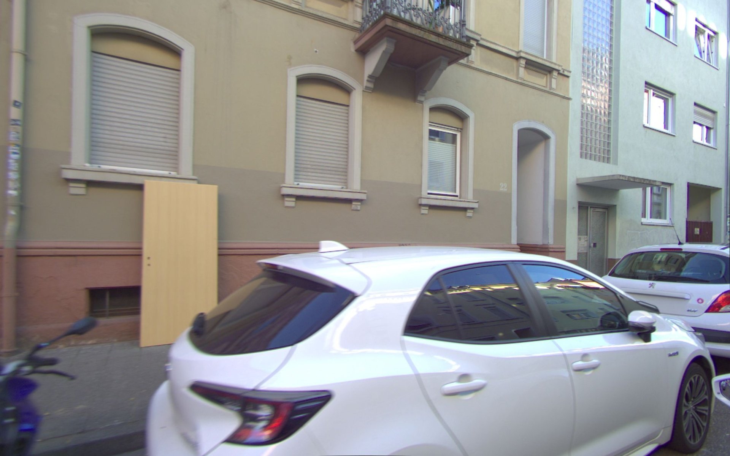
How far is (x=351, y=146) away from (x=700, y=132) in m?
14.9

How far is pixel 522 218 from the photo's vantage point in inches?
370

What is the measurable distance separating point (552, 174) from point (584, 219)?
6.61 ft

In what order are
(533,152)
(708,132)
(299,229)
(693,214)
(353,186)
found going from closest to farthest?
(299,229) → (353,186) → (533,152) → (708,132) → (693,214)

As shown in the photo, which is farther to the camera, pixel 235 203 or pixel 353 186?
pixel 353 186

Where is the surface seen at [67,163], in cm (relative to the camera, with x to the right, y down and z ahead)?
(-343, -74, 428)

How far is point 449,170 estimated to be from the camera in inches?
306

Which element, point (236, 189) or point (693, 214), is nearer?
point (236, 189)

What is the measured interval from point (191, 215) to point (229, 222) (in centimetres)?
56

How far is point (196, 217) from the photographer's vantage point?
4.91 m

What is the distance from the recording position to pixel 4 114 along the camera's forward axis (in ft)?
13.4

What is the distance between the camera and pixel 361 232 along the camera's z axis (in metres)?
6.37

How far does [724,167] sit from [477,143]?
12812 millimetres

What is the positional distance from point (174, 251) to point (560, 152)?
8649 millimetres

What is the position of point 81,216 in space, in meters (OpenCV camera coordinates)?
(-3.41, -0.17, 4.46)

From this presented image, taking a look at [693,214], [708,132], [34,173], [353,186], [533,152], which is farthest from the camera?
[693,214]

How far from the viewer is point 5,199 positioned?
4050 mm

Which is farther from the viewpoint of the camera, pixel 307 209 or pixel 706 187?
pixel 706 187

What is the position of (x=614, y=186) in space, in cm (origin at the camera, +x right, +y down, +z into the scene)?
(674, -117, 1024)

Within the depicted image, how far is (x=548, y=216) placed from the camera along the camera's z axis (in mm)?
8870

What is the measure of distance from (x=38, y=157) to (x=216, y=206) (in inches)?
77.0

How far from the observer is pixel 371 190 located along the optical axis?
647 centimetres

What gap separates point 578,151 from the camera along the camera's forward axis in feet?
32.1
